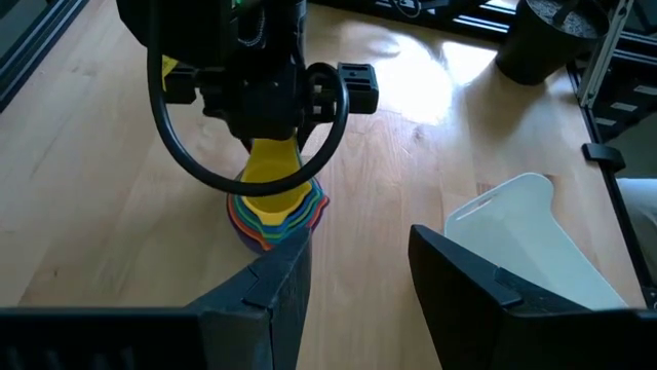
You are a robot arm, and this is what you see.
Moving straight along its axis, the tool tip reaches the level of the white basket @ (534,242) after 216mm.
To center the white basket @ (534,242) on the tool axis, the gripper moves 206mm to the right and 119mm down.
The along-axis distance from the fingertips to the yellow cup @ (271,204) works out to 150mm.
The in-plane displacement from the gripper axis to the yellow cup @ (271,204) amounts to 59mm to the left and 48mm down.
